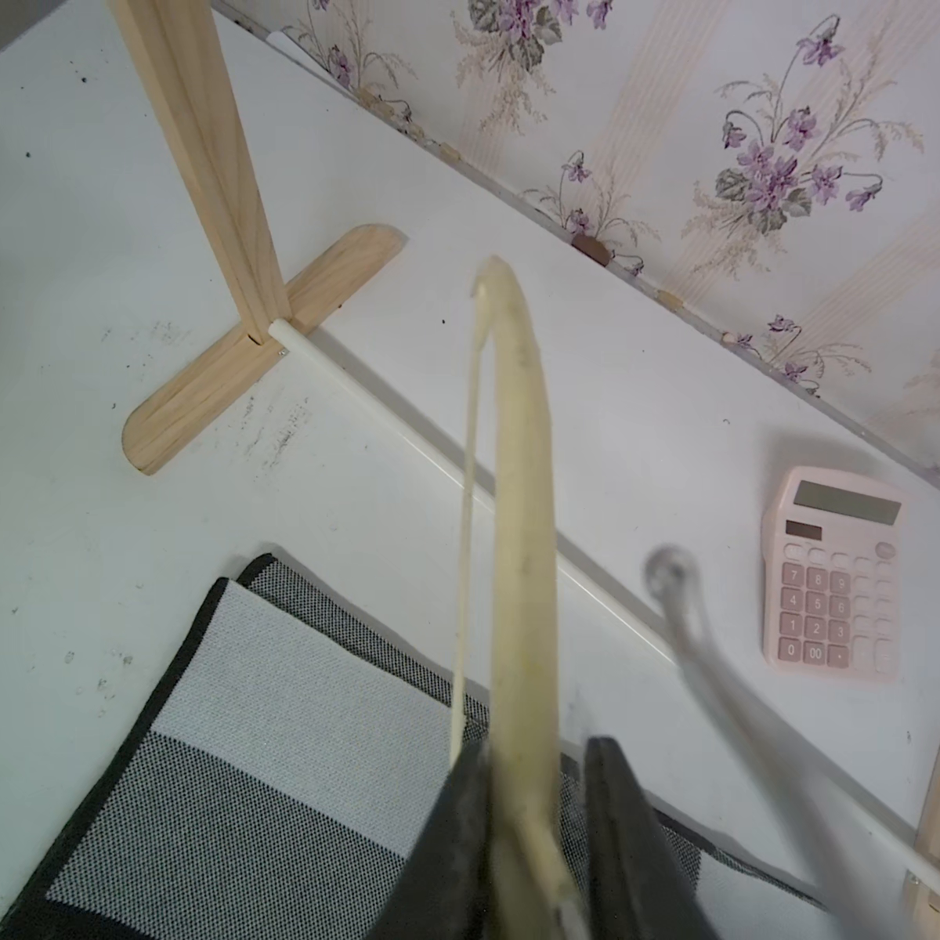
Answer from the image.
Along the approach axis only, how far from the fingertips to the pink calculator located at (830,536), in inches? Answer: 11.2 inches
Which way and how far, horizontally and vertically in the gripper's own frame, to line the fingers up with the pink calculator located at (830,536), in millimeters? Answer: right by 228 millimeters, down by 147 millimeters
